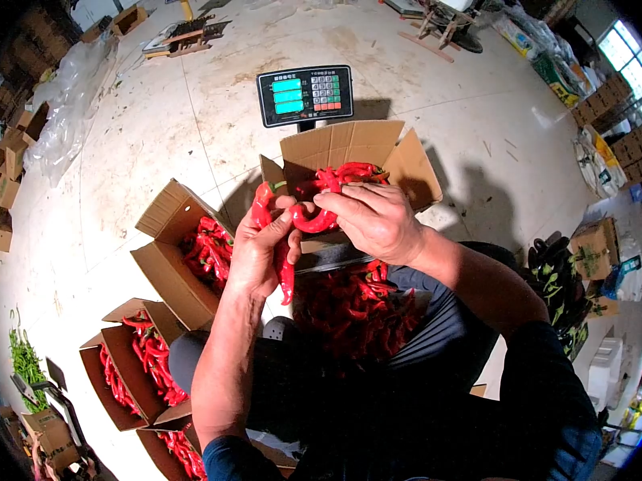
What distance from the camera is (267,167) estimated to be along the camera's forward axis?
0.463 m

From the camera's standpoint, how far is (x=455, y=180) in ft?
2.796

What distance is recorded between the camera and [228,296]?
11.45 inches

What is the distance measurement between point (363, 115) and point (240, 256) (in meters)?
0.866

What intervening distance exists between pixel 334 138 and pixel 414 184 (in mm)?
235

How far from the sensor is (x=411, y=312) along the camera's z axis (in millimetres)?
785

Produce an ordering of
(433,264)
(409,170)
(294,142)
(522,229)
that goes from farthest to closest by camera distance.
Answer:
(522,229) → (409,170) → (294,142) → (433,264)

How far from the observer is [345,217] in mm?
244

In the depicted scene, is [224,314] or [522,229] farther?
[522,229]

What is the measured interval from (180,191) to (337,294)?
0.515 meters

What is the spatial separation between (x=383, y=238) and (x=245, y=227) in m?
0.170

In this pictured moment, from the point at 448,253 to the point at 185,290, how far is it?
1.850 ft

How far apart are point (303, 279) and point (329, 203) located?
20.98 inches

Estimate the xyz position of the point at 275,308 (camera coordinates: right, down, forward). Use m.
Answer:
(-0.146, 0.220, 0.764)

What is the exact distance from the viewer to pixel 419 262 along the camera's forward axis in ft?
0.934

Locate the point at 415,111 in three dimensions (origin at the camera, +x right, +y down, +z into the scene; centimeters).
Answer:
(41.0, -56.8, 91.5)

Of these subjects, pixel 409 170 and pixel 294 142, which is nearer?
pixel 294 142

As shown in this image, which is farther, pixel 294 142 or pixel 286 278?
pixel 294 142

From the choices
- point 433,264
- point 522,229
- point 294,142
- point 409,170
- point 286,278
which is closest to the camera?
point 433,264

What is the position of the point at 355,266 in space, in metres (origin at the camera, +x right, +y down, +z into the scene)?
(0.104, 0.079, 0.748)

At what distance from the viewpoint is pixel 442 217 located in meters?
0.834

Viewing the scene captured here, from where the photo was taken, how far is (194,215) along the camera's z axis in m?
0.685

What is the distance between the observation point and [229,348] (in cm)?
28.4
